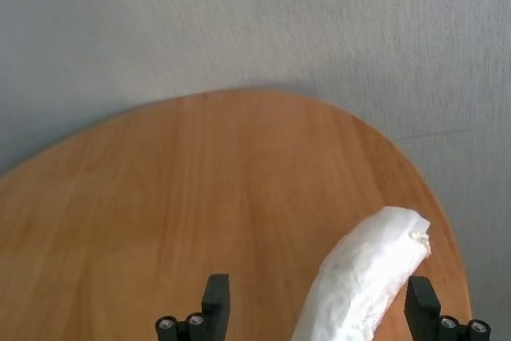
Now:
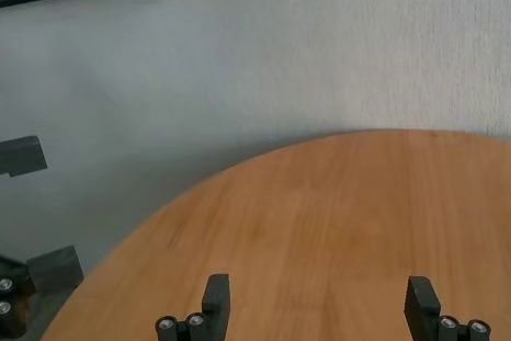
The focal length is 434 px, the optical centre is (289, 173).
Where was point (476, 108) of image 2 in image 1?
[233, 63]
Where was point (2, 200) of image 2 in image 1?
out of view
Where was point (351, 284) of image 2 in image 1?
[107, 257]
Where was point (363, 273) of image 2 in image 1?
[120, 244]
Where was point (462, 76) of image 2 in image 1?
[208, 34]
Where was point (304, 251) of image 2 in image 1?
[69, 236]
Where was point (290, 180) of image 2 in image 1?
[68, 169]
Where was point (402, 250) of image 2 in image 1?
[158, 213]
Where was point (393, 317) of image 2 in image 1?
[138, 278]
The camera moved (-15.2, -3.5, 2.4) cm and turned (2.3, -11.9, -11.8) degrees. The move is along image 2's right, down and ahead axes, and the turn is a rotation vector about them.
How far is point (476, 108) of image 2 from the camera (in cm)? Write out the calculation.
Match in image 1: (233, 63)
Lens distortion: small
Corrected for the turn = (233, 63) rotated by (-2.3, 11.9, 11.8) degrees = (345, 82)
Disparity in x = 345 - 476 = -131 px
Pixels from centre = 345 - 289 = 56 px
Depth = (focal length × move right - pixels from centre × move ahead) / disparity = (434 × (-15.2) - 56 × 2.4) / (-131) = (-6596.8 - 134.4) / (-131) = -6731.2 / (-131) = 51.4 cm
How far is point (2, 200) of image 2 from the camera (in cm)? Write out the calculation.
Match in image 1: out of view, so can't triangulate
Estimated depth ≈ 137.9 cm
